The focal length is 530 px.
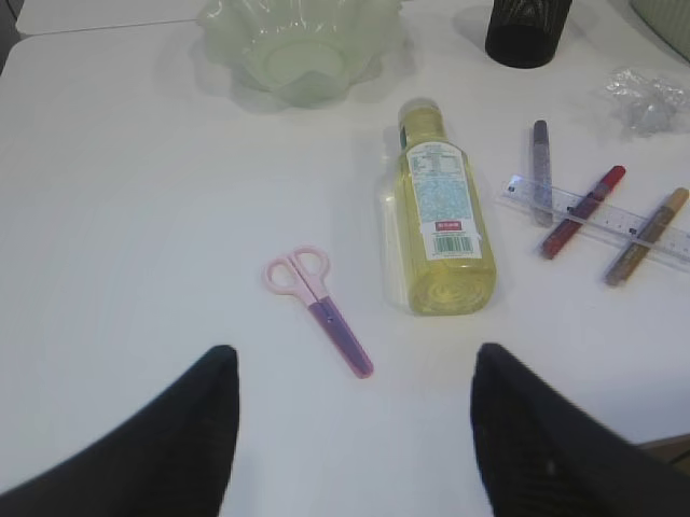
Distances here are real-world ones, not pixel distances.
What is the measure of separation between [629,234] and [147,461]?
1.486 ft

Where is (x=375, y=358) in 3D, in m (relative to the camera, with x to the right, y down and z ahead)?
(0.021, 0.084, 0.381)

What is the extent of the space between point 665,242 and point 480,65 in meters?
0.283

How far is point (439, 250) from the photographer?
0.364m

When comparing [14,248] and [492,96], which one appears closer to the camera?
[14,248]

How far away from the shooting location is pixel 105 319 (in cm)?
40.5

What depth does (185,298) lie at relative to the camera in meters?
0.414

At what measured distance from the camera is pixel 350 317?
15.83 inches

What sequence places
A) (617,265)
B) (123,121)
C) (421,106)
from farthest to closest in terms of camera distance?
(123,121)
(421,106)
(617,265)

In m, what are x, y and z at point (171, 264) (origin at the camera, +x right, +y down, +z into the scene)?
(-0.142, 0.019, 0.435)

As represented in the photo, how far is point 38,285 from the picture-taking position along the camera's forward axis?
1.392ft

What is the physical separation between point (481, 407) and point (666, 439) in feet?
1.022

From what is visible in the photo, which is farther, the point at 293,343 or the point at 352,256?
the point at 352,256

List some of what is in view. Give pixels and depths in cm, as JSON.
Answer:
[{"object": "green plate", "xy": [297, 44], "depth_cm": 63.1}, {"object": "yellow bottle", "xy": [441, 210], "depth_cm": 38.5}]

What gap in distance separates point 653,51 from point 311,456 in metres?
0.586

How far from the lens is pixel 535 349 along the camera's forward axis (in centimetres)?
38.4

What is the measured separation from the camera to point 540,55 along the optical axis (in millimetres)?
592

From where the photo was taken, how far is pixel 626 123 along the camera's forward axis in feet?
1.757
